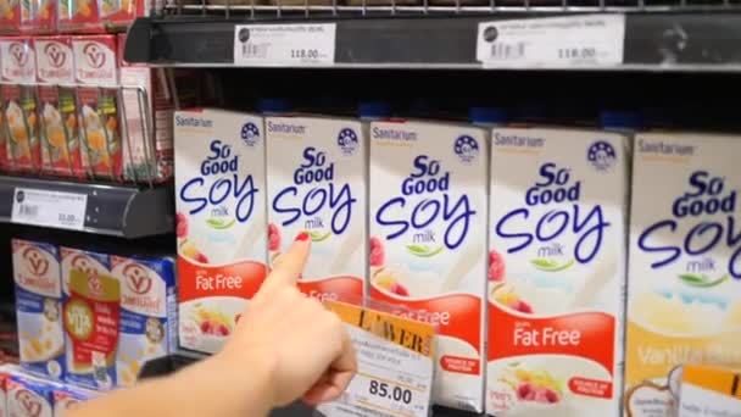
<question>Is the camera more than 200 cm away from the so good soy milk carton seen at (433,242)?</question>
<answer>No.</answer>
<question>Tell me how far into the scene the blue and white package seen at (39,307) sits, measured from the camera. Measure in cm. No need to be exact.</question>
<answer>It's roughly 118 cm from the lens.</answer>
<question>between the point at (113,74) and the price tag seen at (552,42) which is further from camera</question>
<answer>The point at (113,74) is deeper.</answer>
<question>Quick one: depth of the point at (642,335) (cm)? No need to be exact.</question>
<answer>87 cm or so.</answer>
